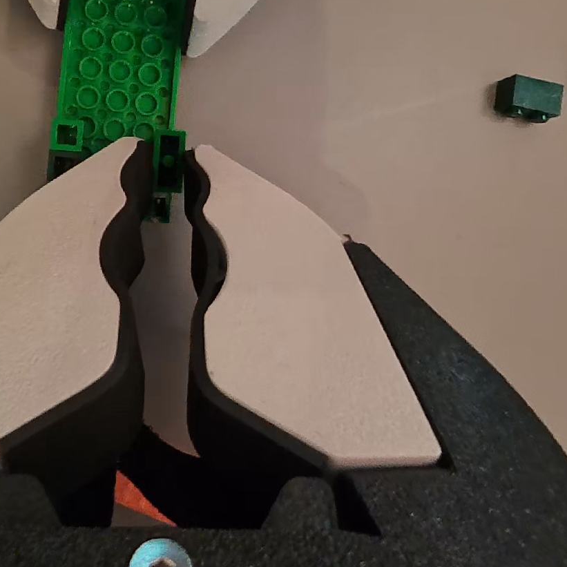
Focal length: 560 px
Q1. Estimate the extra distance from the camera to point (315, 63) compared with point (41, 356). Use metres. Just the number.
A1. 0.093

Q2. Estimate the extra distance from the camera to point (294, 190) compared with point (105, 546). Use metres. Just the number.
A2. 0.112

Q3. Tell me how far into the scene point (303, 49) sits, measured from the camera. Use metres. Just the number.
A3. 0.163

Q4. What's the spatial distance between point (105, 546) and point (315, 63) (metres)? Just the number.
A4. 0.146

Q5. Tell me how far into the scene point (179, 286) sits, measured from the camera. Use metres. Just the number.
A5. 0.157

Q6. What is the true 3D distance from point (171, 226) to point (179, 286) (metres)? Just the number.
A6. 0.017

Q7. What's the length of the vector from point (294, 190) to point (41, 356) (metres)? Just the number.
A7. 0.107

